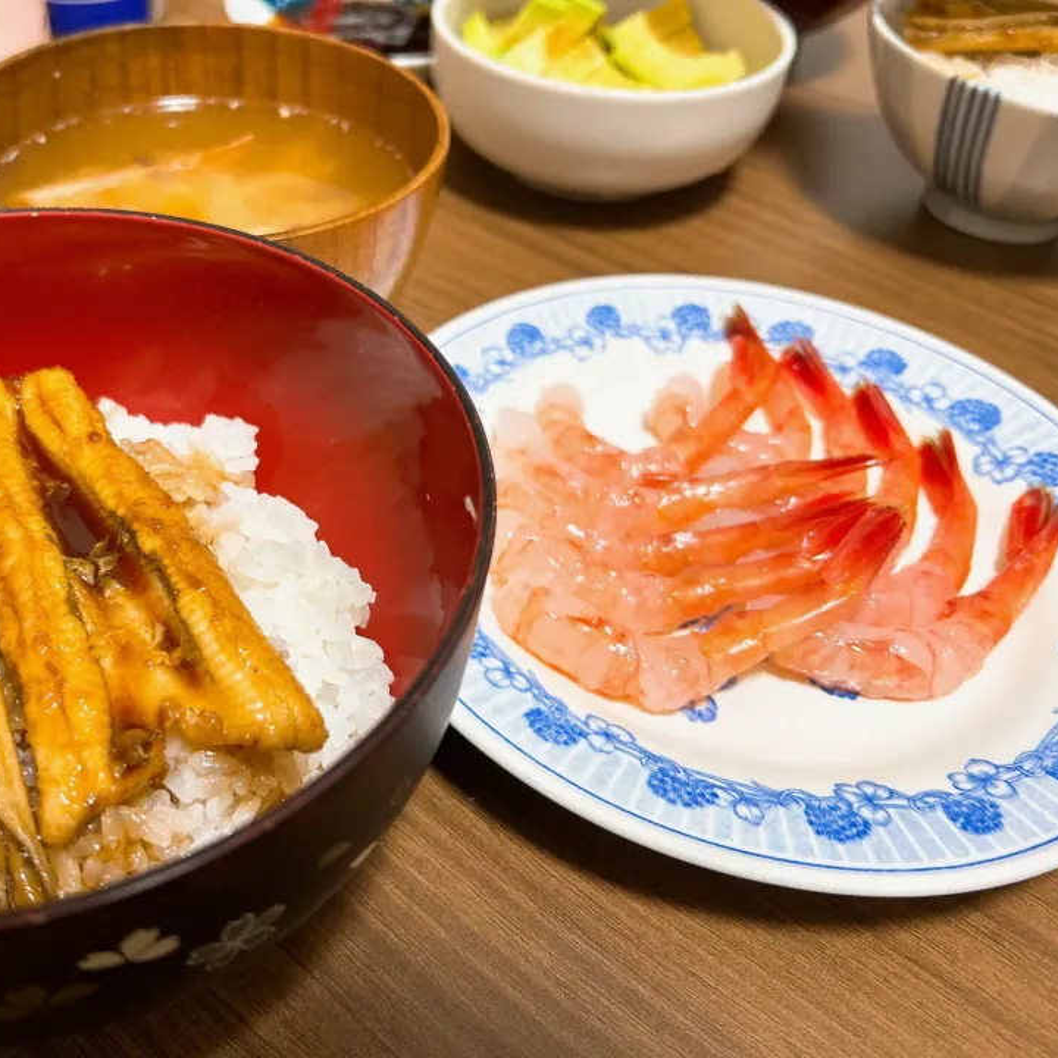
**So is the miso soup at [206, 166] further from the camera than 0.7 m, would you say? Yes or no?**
no

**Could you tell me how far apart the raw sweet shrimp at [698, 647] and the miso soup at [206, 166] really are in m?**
0.172 m

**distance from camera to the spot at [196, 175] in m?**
0.370 m

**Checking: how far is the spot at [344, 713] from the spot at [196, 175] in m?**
0.176 m

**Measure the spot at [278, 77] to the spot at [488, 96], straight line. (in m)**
0.059 m

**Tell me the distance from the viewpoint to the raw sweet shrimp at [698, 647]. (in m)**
0.303 m

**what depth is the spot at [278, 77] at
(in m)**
0.381 m

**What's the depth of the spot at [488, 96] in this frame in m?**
0.402 m

